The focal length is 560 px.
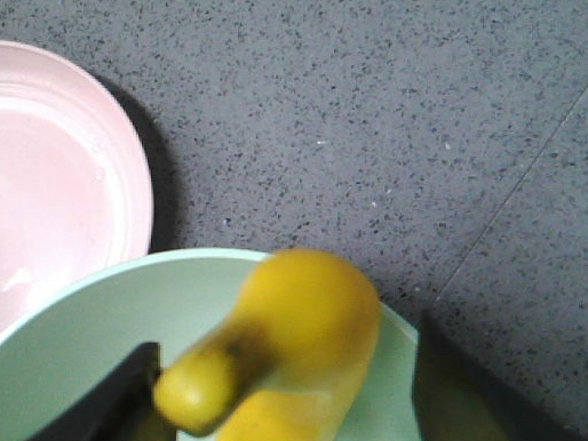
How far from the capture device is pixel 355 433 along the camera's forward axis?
239mm

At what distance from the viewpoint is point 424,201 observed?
11.48 inches

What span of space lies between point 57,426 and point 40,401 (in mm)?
150

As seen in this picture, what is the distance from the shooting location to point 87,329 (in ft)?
0.671

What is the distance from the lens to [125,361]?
0.337 ft

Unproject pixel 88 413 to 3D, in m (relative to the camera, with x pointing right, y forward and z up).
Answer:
(-0.031, 0.084, -0.029)

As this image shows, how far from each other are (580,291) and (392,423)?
0.411ft

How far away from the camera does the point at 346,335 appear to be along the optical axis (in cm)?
14.6

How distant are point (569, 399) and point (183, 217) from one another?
20.5cm

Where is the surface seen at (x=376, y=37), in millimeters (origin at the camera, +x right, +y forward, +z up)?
(46, 317, 102)

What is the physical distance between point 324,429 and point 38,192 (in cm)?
20.4

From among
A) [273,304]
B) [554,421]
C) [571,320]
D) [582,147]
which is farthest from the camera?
[582,147]

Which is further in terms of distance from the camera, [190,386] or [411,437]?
[411,437]

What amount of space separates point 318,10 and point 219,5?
57 mm

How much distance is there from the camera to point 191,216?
0.292 m

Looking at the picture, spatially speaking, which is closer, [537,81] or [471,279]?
[471,279]

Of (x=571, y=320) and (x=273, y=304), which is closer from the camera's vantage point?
(x=273, y=304)

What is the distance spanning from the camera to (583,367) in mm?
269

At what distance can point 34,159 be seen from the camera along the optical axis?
0.300 m

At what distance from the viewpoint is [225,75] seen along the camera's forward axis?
314 mm

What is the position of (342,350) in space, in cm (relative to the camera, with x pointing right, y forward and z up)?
(1.2, 14.5, -3.3)

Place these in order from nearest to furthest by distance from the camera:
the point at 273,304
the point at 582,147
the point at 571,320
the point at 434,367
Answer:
the point at 434,367, the point at 273,304, the point at 571,320, the point at 582,147

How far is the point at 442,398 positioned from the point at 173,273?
11.8 cm
